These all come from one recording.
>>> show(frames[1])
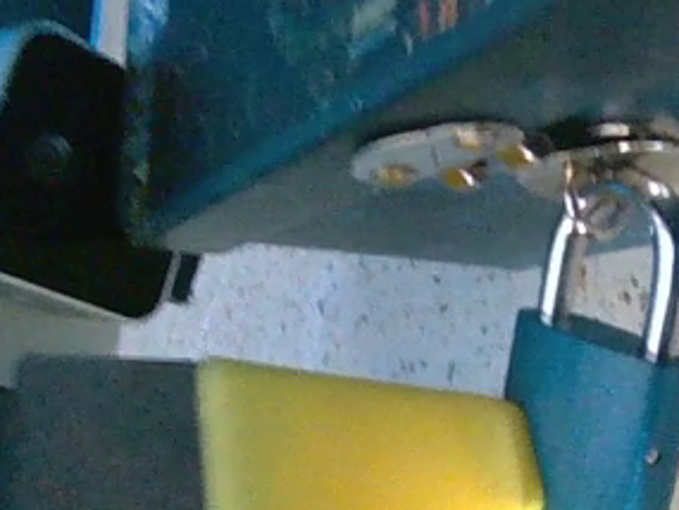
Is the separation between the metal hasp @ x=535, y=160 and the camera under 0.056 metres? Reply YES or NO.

NO

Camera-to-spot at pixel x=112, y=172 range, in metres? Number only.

0.171

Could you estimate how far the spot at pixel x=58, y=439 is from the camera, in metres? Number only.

0.120

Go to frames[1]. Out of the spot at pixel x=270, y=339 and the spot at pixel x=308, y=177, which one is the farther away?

spot at pixel x=270, y=339

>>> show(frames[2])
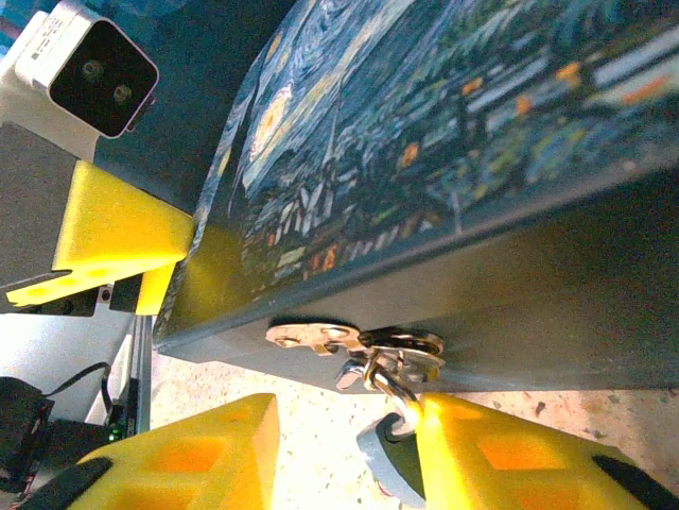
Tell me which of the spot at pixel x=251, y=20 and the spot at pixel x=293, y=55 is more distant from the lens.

spot at pixel x=251, y=20

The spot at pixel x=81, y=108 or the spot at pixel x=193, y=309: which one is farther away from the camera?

spot at pixel x=81, y=108

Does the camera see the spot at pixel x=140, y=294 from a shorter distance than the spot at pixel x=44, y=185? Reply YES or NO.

NO

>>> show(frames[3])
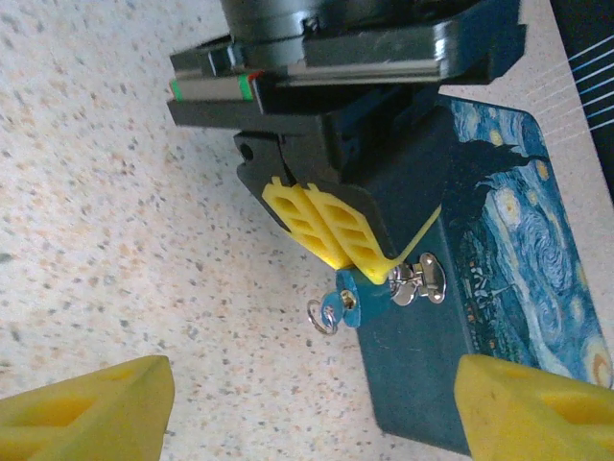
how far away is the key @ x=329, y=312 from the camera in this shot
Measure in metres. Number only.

0.150

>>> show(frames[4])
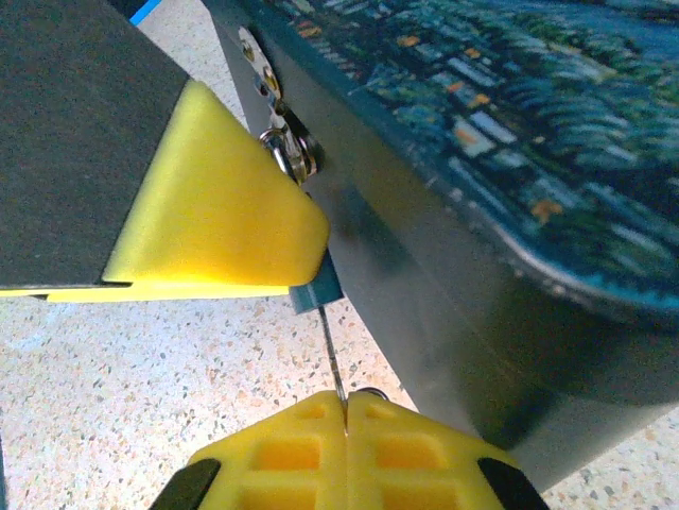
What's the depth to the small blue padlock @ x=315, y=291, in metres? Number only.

0.088

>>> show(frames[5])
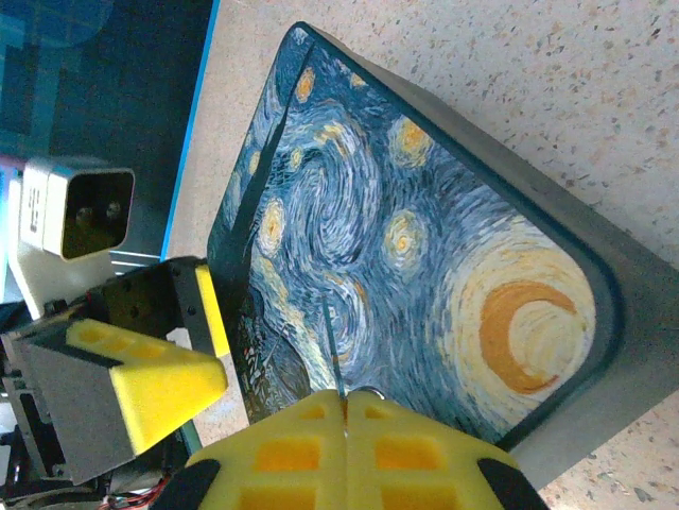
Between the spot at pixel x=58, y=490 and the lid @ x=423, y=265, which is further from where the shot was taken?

spot at pixel x=58, y=490

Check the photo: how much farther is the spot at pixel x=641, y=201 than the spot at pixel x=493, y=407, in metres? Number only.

0.050

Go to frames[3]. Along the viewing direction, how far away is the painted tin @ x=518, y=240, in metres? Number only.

0.195

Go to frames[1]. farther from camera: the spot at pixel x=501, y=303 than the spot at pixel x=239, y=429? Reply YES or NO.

YES

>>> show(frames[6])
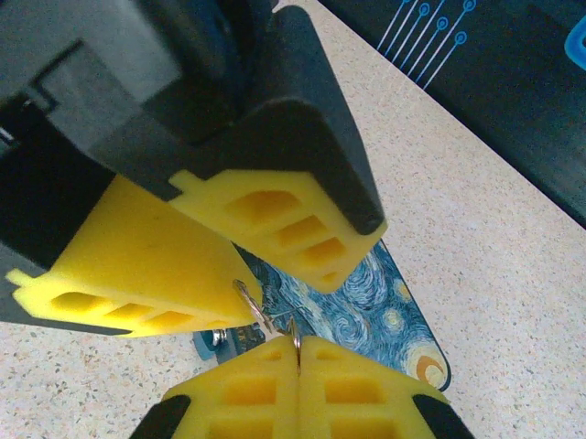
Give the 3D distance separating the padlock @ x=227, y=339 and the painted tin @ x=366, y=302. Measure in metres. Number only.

0.092

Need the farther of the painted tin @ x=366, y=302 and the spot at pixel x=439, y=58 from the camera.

spot at pixel x=439, y=58

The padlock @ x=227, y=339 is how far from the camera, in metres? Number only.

0.211

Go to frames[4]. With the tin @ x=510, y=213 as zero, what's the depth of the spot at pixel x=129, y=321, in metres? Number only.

0.194

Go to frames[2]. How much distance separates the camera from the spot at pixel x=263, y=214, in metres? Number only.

0.091

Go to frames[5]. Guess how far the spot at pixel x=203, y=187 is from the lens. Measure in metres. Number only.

0.520

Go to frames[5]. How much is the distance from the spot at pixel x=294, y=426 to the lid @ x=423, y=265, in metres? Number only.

0.045

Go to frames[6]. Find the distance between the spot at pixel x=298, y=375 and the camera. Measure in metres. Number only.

0.070

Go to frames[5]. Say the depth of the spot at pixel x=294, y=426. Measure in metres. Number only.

0.074

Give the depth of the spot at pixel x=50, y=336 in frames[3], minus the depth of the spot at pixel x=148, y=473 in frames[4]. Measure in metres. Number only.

-0.042

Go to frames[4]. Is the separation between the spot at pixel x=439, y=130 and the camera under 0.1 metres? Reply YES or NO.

YES

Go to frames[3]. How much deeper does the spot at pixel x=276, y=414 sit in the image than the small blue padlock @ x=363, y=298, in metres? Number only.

0.032

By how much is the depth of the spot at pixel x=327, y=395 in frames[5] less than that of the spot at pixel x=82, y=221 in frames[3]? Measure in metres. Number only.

0.067

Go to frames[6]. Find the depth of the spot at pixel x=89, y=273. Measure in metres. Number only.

0.068

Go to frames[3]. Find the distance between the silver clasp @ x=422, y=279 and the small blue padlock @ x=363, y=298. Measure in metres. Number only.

0.038

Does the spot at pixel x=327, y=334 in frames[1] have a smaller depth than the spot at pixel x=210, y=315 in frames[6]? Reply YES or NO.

NO

